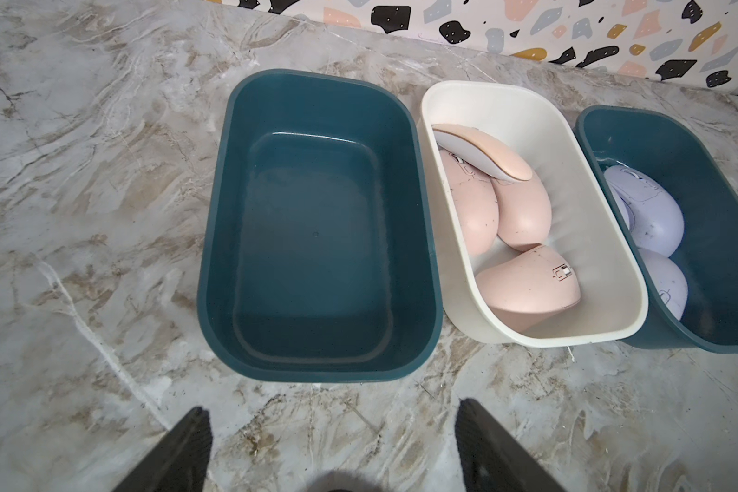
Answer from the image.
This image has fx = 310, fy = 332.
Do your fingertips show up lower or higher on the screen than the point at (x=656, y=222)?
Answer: Lower
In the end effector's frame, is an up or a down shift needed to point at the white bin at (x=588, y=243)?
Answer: Down
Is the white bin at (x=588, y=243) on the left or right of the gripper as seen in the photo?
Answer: Right
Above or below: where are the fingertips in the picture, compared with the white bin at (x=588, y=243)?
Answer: Below
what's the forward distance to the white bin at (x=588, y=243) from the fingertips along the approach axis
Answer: ~19.6 cm
